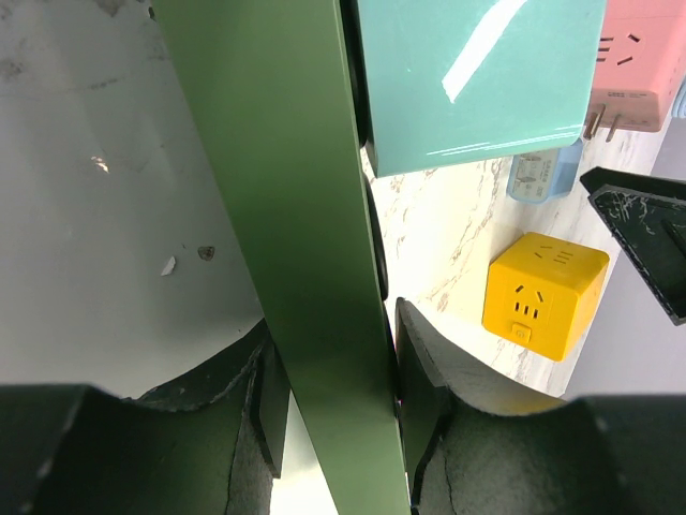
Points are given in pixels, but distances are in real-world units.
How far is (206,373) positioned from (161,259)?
0.141ft

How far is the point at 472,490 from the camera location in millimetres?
65

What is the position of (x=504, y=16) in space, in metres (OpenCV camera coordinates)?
(0.028, -0.043, 0.074)

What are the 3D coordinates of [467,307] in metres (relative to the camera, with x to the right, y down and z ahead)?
(0.080, 0.032, 0.282)

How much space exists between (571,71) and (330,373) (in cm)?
8.7

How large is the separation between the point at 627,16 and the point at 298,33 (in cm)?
28.0

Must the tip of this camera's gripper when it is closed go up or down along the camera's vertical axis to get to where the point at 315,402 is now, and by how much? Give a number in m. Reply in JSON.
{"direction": "down", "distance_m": 0.021}

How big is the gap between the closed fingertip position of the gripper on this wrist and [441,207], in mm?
92

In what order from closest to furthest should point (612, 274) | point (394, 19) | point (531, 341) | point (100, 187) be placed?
point (394, 19), point (100, 187), point (531, 341), point (612, 274)

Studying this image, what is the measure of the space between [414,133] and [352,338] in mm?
52

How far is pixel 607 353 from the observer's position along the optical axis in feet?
2.465

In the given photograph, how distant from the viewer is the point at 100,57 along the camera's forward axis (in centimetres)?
8.9

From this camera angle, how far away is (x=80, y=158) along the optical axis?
0.092 m

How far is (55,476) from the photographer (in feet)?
0.107

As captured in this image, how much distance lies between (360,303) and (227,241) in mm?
50

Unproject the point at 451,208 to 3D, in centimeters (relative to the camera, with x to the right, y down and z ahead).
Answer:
(5.4, -2.7, 22.3)

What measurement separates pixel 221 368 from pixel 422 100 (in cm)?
6.7

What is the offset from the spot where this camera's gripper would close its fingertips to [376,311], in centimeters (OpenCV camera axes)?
(0.8, -0.6, -4.7)

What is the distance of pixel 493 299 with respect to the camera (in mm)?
294

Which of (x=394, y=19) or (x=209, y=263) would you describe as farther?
(x=209, y=263)

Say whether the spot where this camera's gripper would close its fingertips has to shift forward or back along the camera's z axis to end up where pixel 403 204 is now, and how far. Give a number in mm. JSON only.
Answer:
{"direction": "forward", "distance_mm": 40}

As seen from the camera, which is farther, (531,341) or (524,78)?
(531,341)

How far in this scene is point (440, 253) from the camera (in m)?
0.229

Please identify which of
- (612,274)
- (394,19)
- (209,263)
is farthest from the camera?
(612,274)

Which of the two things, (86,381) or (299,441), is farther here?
(299,441)

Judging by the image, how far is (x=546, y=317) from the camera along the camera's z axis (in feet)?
0.890

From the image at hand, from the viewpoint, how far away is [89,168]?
9.4cm
